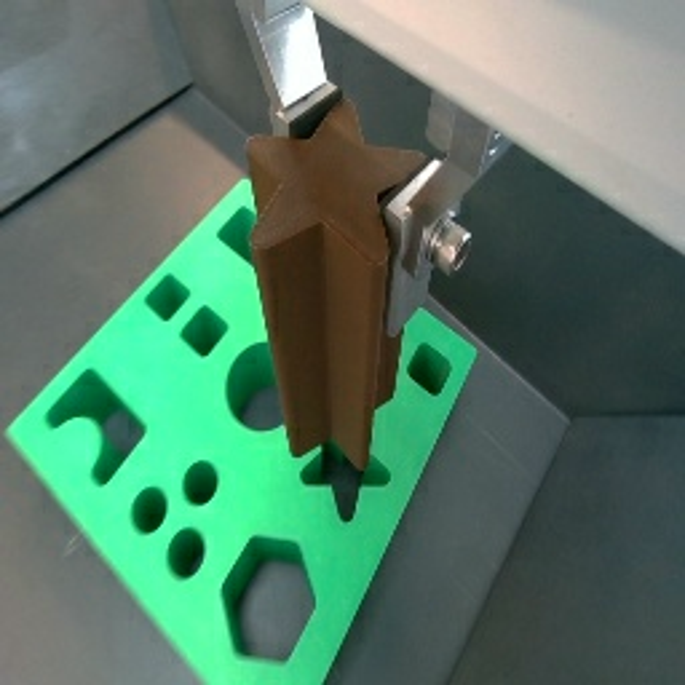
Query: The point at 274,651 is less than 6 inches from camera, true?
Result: no
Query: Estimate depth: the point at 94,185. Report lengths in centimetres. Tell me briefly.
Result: From the lens, the point at 94,185 is about 43.3 centimetres away.
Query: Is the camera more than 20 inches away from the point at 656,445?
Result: no
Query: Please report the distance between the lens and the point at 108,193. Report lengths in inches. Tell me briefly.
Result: Looking through the camera, the point at 108,193 is about 16.9 inches away.
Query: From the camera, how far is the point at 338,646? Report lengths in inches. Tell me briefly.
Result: Along the camera's viewing axis, the point at 338,646 is 8.9 inches out.
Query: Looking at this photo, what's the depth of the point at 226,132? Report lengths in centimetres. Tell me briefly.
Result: The distance from the camera to the point at 226,132 is 47.5 centimetres.
